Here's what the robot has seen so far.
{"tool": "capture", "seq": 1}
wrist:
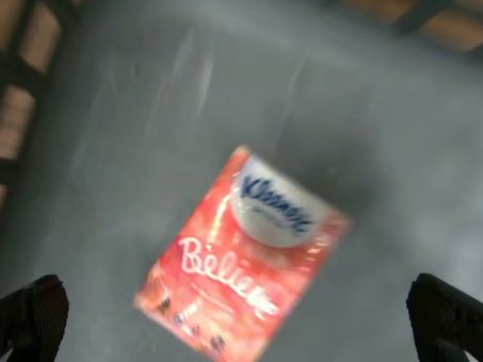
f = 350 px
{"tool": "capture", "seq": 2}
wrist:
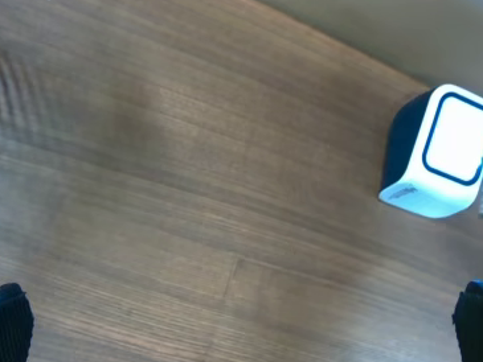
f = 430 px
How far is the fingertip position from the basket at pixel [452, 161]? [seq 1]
16.2 centimetres
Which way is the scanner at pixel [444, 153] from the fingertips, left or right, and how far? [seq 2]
19.8 centimetres right
